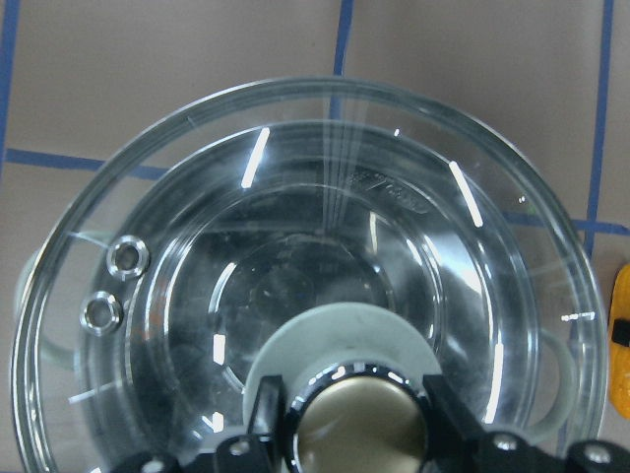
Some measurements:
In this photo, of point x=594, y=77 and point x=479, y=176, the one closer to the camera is point x=479, y=176.
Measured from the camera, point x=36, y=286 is 208 mm away.
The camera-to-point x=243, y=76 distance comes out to 351 mm.
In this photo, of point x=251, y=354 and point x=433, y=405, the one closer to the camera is point x=433, y=405.
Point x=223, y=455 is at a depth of 110 mm.
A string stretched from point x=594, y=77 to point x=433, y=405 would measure 384 mm.
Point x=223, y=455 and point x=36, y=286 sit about 147 mm from each other.
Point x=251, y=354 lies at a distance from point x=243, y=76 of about 216 mm.
